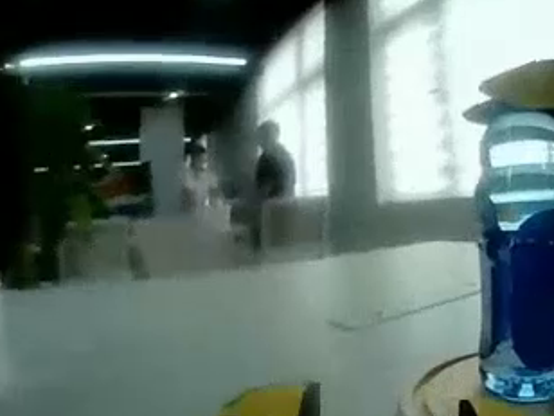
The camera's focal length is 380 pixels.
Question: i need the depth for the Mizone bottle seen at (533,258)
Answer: About 0.17 metres.

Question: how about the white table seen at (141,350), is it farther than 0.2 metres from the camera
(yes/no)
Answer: Yes.

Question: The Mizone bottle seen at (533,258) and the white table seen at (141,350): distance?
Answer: About 0.43 metres.

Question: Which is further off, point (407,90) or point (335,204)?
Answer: Point (335,204).

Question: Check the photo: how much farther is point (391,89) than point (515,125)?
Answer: About 2.10 metres.

